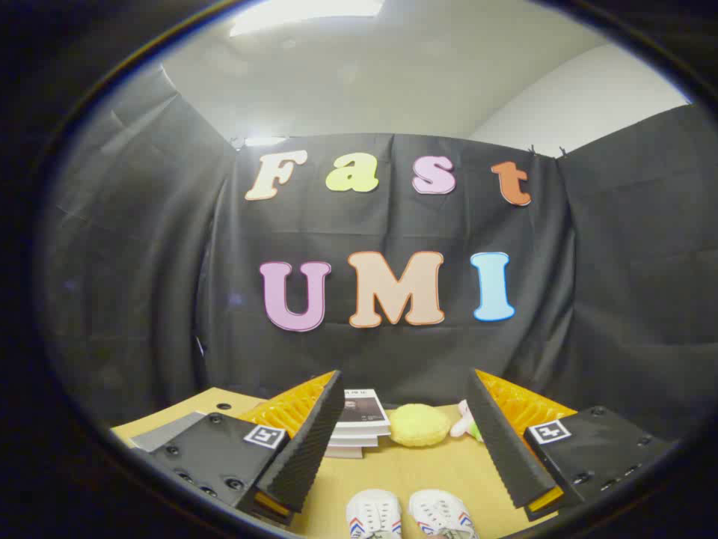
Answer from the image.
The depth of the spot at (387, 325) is 908 millimetres.
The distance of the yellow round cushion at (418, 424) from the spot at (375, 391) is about 415 millimetres.
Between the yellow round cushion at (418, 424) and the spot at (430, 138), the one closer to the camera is the yellow round cushion at (418, 424).
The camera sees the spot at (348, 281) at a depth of 965 millimetres.
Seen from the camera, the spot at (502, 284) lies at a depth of 856 millimetres.
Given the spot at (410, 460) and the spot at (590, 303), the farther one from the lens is the spot at (590, 303).
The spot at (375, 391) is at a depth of 862 millimetres.
